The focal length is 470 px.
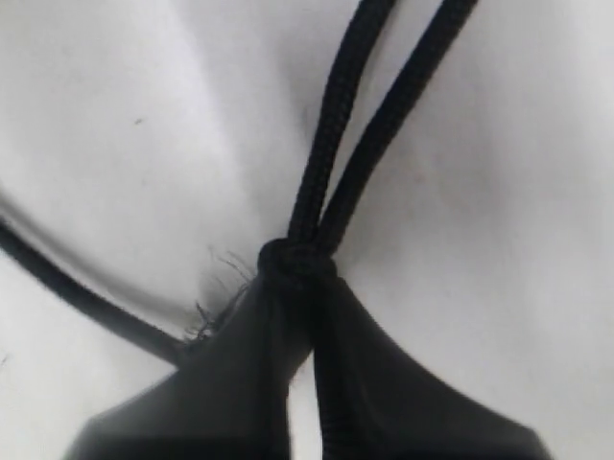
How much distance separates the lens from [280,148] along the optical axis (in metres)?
0.128

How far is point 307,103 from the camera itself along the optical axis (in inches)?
4.87

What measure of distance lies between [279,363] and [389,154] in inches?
2.72

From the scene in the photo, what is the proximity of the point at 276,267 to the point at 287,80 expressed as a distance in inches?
1.91

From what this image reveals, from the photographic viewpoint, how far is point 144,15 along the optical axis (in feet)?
0.393

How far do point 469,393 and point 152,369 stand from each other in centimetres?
9.9

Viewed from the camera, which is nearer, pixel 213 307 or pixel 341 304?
pixel 341 304

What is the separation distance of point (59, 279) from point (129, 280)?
20mm

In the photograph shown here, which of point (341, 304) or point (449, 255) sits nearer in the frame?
point (341, 304)

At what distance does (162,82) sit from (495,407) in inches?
5.35

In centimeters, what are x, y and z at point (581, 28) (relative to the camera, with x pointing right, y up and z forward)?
(6.6, 4.3, 11.3)

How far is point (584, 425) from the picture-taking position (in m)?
0.146

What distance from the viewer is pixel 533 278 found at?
0.133 m

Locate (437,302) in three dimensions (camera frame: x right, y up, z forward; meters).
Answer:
(0.039, -0.027, 0.138)

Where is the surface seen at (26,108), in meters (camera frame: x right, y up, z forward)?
(-0.075, 0.027, 0.129)

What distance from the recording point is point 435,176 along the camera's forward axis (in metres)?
0.127

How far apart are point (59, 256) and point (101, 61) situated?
5.9 centimetres

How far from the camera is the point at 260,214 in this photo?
0.439ft

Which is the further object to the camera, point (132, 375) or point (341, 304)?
point (132, 375)

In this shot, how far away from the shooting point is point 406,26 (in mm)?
117

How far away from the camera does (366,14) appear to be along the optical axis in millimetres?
114
